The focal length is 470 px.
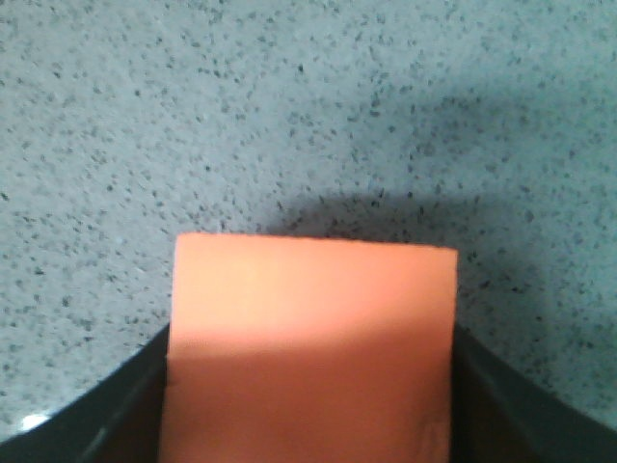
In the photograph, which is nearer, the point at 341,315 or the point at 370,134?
the point at 341,315

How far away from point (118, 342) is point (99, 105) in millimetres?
85

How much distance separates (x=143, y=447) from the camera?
2.55 inches

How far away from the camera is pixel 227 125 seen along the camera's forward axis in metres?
0.173

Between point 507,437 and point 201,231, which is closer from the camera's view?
point 507,437

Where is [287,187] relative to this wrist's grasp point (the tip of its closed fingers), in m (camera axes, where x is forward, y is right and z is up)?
(0.052, -0.009, 0.044)

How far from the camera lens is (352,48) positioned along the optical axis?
0.176 metres

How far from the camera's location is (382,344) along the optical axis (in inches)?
3.52

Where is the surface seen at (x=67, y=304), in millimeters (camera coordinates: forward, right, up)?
(165, -82, -29)

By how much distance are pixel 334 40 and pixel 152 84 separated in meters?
0.069

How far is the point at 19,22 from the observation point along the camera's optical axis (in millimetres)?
181

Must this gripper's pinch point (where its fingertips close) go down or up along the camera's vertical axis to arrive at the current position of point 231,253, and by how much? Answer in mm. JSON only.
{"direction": "up", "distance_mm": 26}

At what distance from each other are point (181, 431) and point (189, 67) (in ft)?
0.463

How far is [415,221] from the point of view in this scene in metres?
0.165

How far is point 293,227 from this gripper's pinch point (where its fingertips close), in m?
0.058

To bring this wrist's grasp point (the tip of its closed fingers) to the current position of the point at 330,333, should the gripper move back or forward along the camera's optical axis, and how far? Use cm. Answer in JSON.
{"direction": "back", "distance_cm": 2.8}

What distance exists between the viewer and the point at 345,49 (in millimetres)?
176

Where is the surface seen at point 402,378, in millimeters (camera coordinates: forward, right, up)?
(87, 18, -29)

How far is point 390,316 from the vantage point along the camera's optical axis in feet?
0.295

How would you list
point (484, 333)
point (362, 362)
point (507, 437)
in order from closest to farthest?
point (507, 437) < point (362, 362) < point (484, 333)

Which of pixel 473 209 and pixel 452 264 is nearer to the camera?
pixel 452 264

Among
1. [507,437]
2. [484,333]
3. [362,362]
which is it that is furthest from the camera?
[484,333]

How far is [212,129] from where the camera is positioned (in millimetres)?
173

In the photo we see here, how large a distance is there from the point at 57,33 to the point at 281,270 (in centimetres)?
15.0

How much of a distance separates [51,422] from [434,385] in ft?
0.209

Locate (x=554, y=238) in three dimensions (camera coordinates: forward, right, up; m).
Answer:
(0.163, 0.085, -0.006)

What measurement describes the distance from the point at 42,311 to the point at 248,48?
0.387ft
